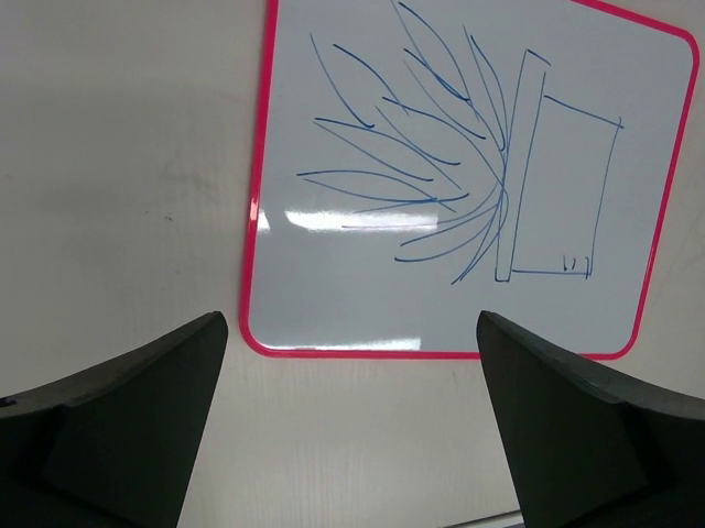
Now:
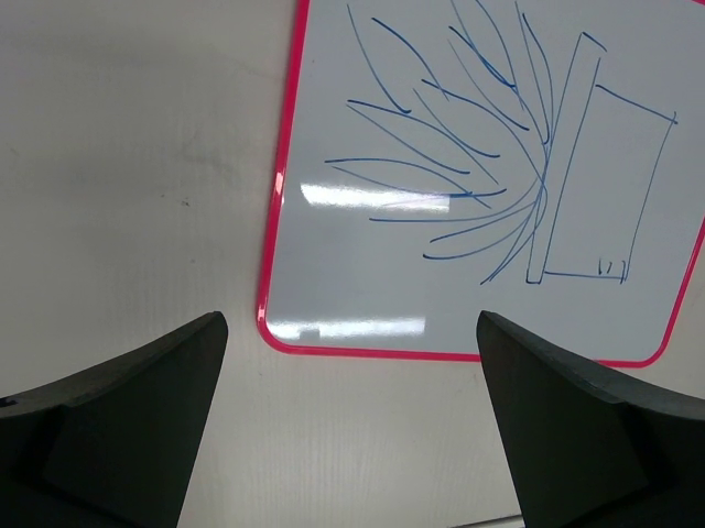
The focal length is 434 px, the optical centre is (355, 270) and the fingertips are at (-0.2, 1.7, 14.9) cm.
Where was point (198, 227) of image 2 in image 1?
[181, 239]
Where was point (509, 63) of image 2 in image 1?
[462, 79]
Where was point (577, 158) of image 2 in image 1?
[534, 163]
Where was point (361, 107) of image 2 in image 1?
[328, 124]
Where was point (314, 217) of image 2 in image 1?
[290, 227]
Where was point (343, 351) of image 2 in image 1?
[325, 353]
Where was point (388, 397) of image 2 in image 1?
[371, 398]
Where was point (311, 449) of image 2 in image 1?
[298, 452]
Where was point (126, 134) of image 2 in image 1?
[111, 157]
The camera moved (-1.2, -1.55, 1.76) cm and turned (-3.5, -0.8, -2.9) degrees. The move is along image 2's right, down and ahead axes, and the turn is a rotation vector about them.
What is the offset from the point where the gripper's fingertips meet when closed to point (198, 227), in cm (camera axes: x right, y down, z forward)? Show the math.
Same point in image 1: (181, 239)
Lens distortion: small
With the camera's turn undone = (181, 239) rotated by (3.5, 0.8, 2.9) degrees = (189, 204)
Parallax in y = 204 - 227 = -23 px
Pixels from centre = 204 - 270 = -66 px
Depth = (focal length * move down - pixels from centre * move ahead) / parallax = (434 * (-1.55) - (-66) * 1.76) / (-23) = (-672.7 - (-116.16)) / (-23) = -556.54 / (-23) = 24.2 cm
Right of the camera = (x - centre x) * depth / focal length = (198 - 355) * 24.2 / 434 = -8.8 cm
Down from the camera = (y - centre y) * depth / focal length = (227 - 270) * 24.2 / 434 = -2.4 cm
Offset = (right, down, depth) - fingertips = (-8.8, -2.4, 24.2) - (-0.2, 1.7, 14.9) = (-8.6, -4.1, 9.3) cm
Would the fingertips close on that exact spot? no
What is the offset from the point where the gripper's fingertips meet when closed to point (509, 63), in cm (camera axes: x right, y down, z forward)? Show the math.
Same point in image 1: (462, 79)
Lens distortion: small
With the camera's turn undone = (462, 79) rotated by (3.5, 0.8, 2.9) degrees = (482, 52)
Parallax in x = 482 - 509 = -27 px
Pixels from centre = 482 - 355 = 127 px
Depth = (focal length * move right - pixels from centre * move ahead) / parallax = (434 * (-1.2) - 127 * 1.76) / (-27) = (-520.8 - 223.52) / (-27) = -744.32 / (-27) = 27.6 cm
Right of the camera: about 9.9 cm
Down from the camera: about -13.4 cm
Offset = (right, down, depth) - fingertips = (9.9, -13.4, 27.6) - (-0.2, 1.7, 14.9) = (10.1, -15.1, 12.7) cm
Would the fingertips close on that exact spot? no
